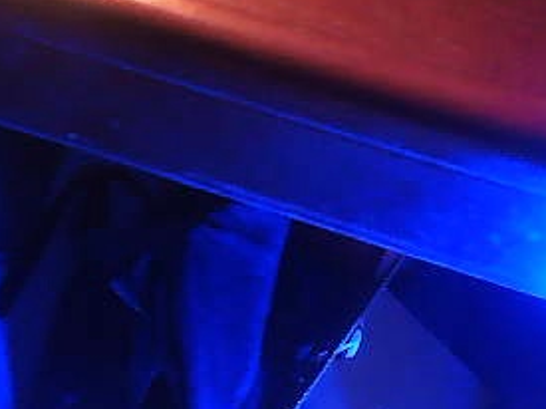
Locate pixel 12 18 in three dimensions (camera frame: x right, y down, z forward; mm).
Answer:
(-71, -51, 240)

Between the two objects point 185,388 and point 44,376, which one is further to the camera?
point 44,376

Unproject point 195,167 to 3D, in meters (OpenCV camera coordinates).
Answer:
(-0.023, -0.011, 0.266)

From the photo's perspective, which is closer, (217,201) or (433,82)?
(433,82)

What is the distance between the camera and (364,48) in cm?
23.8

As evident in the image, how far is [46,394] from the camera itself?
922 millimetres

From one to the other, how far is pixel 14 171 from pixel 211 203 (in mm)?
458

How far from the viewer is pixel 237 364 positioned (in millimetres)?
686

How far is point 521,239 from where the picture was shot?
25.3 cm

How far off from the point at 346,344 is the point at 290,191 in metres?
0.537

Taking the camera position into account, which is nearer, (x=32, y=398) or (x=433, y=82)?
(x=433, y=82)

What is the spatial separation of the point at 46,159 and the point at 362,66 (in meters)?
0.945

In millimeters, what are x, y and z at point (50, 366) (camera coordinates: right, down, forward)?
(-237, 172, 960)

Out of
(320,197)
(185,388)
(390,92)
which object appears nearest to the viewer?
(390,92)

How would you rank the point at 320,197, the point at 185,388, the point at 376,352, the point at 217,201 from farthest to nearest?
the point at 376,352 > the point at 217,201 > the point at 185,388 > the point at 320,197

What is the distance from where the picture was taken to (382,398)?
803 millimetres

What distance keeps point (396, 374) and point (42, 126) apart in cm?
60.4

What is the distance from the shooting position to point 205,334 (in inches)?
26.97

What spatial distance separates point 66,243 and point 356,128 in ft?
2.885

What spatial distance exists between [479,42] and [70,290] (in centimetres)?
83.5

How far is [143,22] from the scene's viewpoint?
9.25 inches

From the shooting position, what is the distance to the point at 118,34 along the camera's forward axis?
23.7 cm

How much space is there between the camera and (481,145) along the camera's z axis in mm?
235
